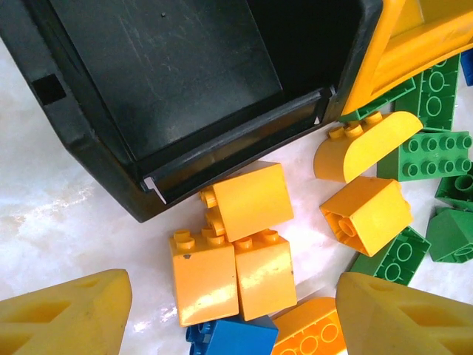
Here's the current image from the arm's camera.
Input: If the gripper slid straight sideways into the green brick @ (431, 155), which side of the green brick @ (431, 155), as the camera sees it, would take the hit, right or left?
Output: left
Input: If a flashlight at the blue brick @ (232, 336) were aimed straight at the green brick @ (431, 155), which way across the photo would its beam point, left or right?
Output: right
